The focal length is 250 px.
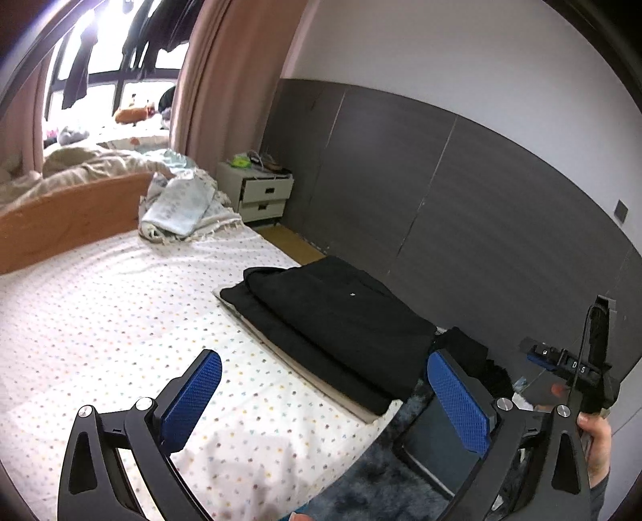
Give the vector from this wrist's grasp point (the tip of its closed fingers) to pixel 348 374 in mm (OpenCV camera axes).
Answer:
(42, 118, 244)

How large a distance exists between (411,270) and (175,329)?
1209mm

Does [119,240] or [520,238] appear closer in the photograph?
[119,240]

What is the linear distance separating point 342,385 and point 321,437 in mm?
100

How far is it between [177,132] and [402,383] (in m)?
1.65

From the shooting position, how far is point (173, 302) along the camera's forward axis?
47.9 cm

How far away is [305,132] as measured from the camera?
4.871 feet

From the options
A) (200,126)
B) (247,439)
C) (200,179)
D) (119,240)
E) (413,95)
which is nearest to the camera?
(247,439)

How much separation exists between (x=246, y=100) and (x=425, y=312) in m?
1.85

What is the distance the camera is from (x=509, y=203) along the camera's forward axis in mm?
882

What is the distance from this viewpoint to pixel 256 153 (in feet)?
4.62

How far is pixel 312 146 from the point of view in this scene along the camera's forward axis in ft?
4.89

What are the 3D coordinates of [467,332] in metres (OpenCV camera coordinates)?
(0.812, 0.297, 1.184)

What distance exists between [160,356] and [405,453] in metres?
0.82

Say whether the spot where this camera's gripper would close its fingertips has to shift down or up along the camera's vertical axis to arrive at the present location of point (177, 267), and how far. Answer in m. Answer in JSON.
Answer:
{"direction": "up", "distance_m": 0.066}

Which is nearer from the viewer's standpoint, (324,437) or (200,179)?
(324,437)

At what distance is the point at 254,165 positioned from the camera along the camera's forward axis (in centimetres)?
150.8

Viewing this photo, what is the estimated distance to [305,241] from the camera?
1756 millimetres

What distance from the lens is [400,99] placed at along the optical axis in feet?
3.41

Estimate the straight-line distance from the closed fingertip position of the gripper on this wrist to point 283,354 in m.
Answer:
0.34

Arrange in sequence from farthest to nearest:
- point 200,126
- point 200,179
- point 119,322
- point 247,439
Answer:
point 200,126
point 200,179
point 119,322
point 247,439

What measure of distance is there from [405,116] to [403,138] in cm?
13.0

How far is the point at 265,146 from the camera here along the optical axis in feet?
5.73

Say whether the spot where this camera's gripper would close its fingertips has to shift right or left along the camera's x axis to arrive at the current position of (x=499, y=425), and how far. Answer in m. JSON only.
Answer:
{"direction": "right", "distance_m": 0.059}

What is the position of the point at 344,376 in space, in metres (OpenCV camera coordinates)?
(0.036, 0.156, 0.375)

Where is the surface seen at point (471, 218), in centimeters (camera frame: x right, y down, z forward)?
(73.5, -29.9, 103.0)

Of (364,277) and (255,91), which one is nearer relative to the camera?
(364,277)
